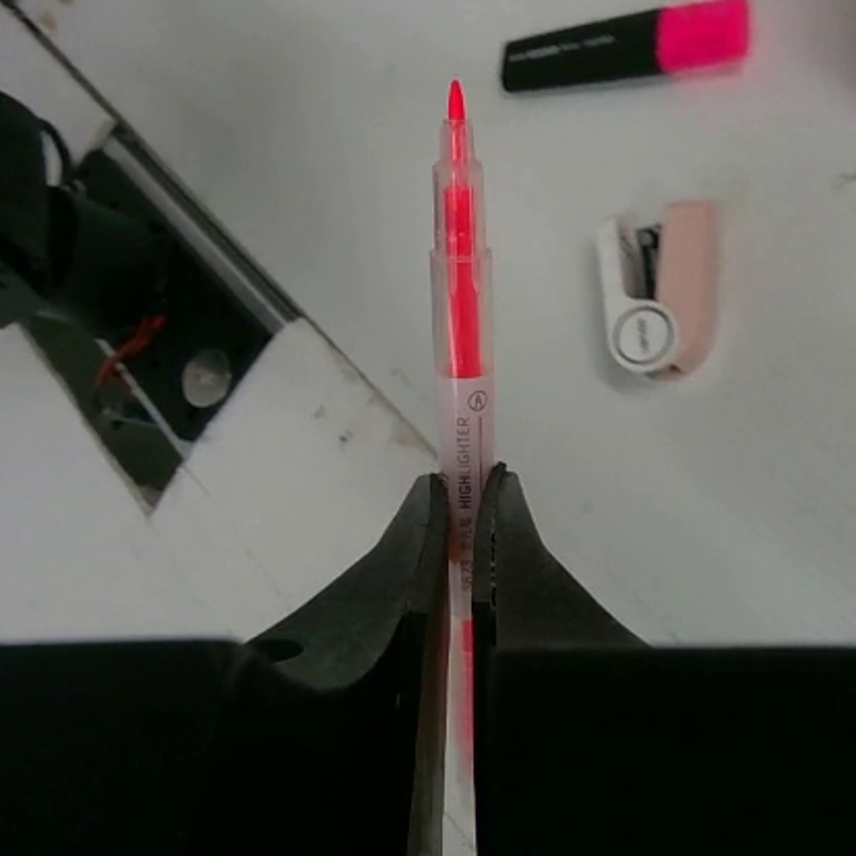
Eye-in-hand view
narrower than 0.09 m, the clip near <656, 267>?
Yes
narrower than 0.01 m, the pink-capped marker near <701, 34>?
No
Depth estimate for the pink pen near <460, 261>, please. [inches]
The depth is 4.9 in.
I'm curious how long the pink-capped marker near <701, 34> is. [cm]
It's 10.3 cm long.
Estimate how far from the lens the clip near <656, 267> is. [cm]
Maybe 29.7 cm.
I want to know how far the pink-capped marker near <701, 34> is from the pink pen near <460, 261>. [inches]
9.2 in or so.
